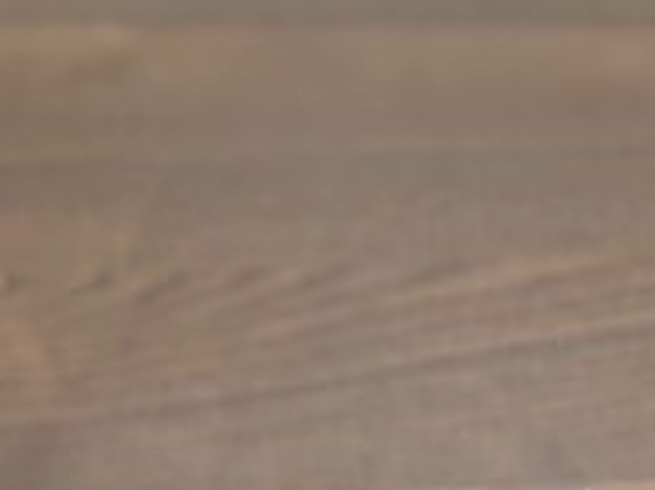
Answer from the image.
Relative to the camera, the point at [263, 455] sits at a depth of 32.5cm.
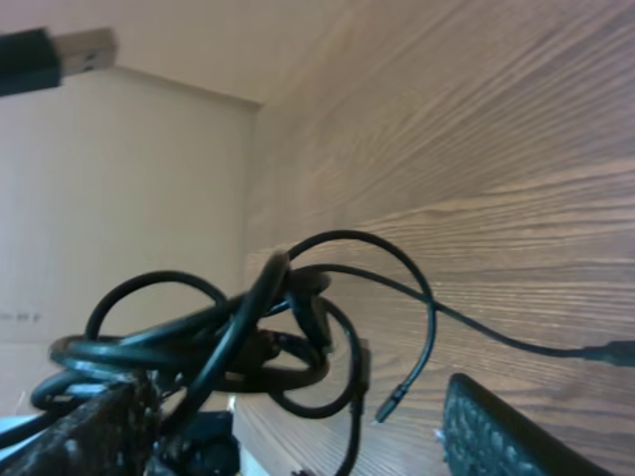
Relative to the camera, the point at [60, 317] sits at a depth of 90.8cm.
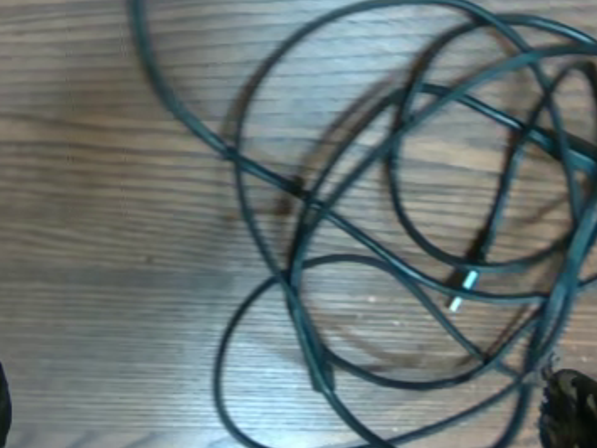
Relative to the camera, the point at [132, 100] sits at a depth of 24.0cm.
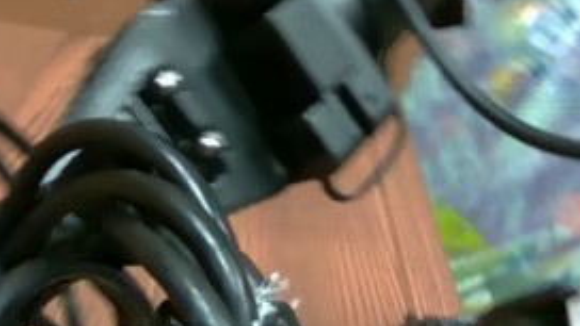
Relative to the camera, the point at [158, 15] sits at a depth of 18.9cm.
